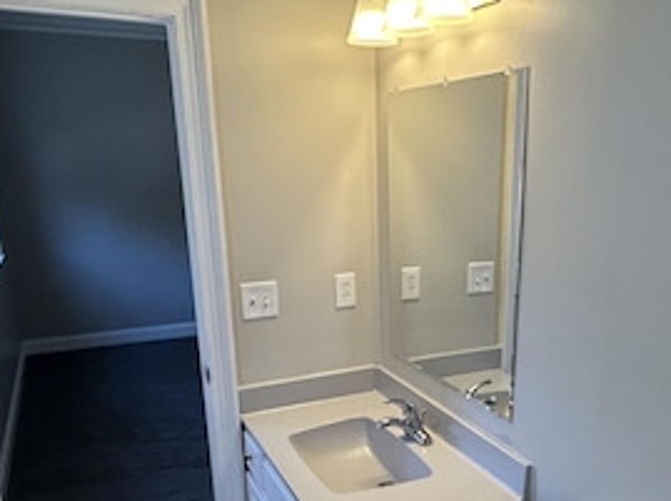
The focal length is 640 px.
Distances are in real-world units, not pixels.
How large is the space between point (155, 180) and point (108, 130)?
51cm

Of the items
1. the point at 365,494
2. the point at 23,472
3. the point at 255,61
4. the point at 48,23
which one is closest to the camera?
the point at 365,494

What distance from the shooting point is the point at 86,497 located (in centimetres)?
311

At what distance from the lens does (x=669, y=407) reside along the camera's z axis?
3.66 feet

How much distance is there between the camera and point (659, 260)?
3.75 ft

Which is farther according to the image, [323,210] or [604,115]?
[323,210]

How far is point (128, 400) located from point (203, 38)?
3.09 meters

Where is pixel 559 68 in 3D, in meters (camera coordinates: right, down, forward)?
(0.48, -0.37, 1.38)

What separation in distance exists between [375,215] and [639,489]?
51.7 inches

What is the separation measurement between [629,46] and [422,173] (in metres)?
0.81

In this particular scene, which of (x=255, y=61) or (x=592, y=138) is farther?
(x=255, y=61)

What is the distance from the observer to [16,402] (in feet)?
14.2

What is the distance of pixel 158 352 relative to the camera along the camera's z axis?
557 cm

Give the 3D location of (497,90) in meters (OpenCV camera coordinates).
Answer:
(0.40, -0.37, 1.57)

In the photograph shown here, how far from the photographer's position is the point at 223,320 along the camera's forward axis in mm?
2114

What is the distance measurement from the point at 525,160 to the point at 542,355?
46 cm

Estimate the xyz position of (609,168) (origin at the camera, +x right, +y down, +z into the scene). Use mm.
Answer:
(552, -157, 1258)

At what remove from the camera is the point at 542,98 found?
1431 mm

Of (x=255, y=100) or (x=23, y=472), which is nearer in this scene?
(x=255, y=100)

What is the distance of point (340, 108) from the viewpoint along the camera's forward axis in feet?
7.11

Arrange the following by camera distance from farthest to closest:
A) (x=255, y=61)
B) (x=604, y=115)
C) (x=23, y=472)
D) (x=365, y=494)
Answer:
1. (x=23, y=472)
2. (x=255, y=61)
3. (x=365, y=494)
4. (x=604, y=115)

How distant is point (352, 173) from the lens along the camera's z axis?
87.0 inches

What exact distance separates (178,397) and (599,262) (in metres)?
3.66
